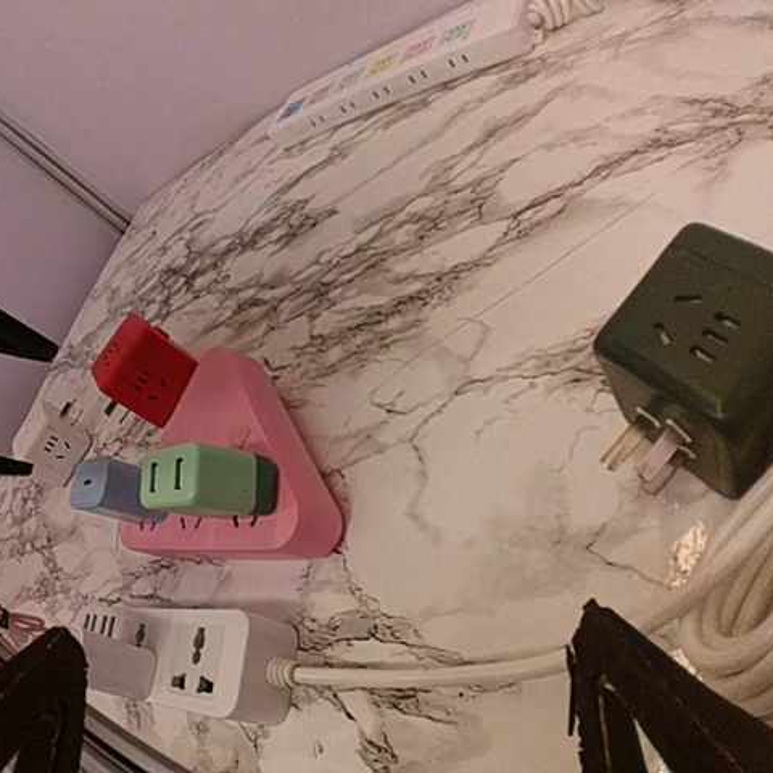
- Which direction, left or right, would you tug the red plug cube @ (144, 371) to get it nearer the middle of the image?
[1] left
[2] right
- 2
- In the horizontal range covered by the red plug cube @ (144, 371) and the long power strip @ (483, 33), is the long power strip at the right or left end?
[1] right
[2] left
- 1
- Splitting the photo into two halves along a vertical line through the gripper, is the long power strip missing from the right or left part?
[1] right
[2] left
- 2
